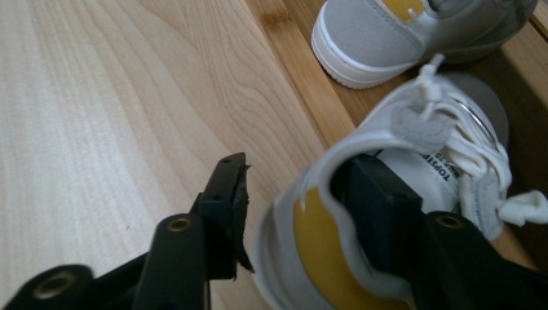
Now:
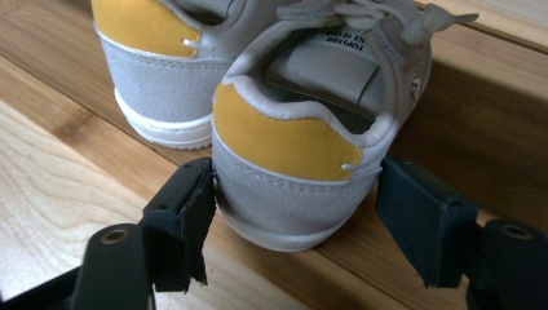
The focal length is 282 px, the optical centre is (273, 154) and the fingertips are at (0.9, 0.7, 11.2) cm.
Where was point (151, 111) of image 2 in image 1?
[341, 39]
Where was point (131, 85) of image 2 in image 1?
[345, 14]
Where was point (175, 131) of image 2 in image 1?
[343, 62]
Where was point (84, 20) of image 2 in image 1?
out of view
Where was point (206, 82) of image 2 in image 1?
[395, 44]
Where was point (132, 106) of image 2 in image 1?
[330, 27]
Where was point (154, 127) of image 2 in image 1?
[332, 50]
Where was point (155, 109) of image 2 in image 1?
[346, 39]
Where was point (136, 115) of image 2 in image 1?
[326, 35]
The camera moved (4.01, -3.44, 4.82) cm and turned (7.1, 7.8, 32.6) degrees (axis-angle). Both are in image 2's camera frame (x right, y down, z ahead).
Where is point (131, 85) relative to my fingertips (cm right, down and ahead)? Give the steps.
Match in image 1: (345, 14)
Lens distortion: small
Corrected for the turn = (345, 14) rotated by (-7.1, -7.8, -32.6) degrees = (233, 49)
Shift in x = 233 − 131 = 102 px
Pixels from centre = 233 − 273 = -40 px
Depth = (focal length × move right − pixels from centre × move ahead) ÷ shift = (282 × 4.01 − (-40) × 4.82) ÷ 102 = (1130.82 − (-192.8)) ÷ 102 = 1323.62 ÷ 102 = 13.0 cm
Right of the camera = (x − centre x) × depth ÷ focal length = (131 − 273) × 13.0 ÷ 282 = -6.5 cm
Down from the camera = (y − centre y) × depth ÷ focal length = (85 − 154) × 13.0 ÷ 282 = -3.2 cm
Offset = (right, down, depth) − fingertips = (-6.5, -3.2, 13.0) − (0.9, 0.7, 11.2) = (-7.4, -3.9, 1.8) cm
Between the fingers? no
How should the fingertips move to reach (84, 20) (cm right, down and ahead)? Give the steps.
Match in image 1: out of view, so can't triangulate
Estimated depth ≈ 19.5 cm
Right of the camera ≈ -13.2 cm
Down from the camera ≈ -9.4 cm
Offset = (right, down, depth) − fingertips = (-13.2, -9.4, 19.5) − (0.9, 0.7, 11.2) = (-14.1, -10.1, 8.3) cm
Between the fingers? no
